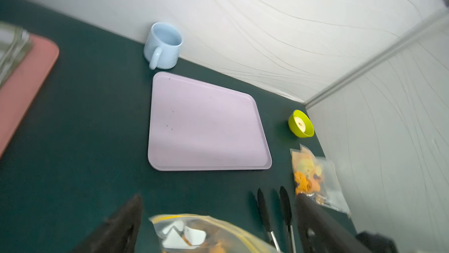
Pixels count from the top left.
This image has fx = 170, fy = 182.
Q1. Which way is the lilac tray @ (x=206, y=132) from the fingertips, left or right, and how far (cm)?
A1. 3.3 centimetres to the left.

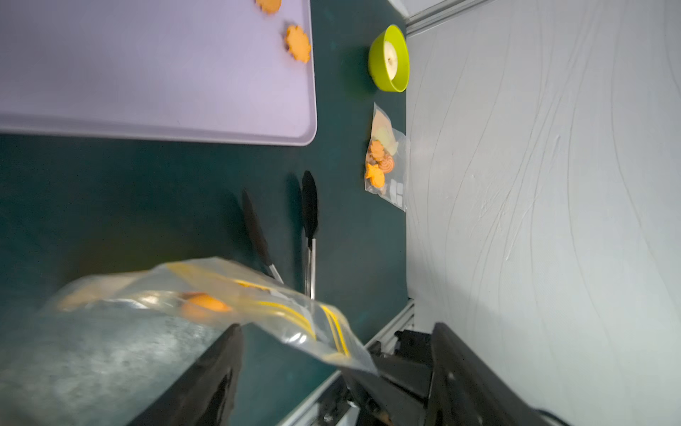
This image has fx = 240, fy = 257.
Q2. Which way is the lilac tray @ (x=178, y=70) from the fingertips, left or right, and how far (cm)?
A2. 15.3 centimetres to the left.

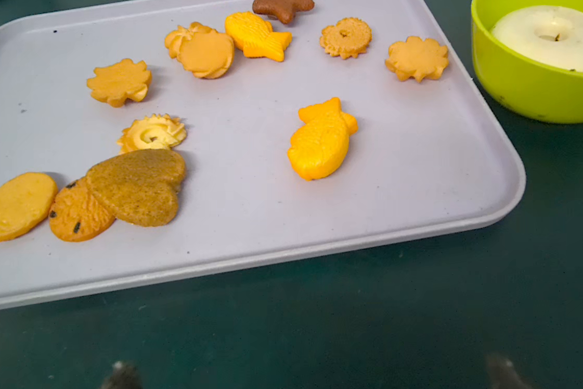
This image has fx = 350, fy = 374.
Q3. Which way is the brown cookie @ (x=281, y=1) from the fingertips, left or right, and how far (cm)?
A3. 3.1 centimetres to the left.

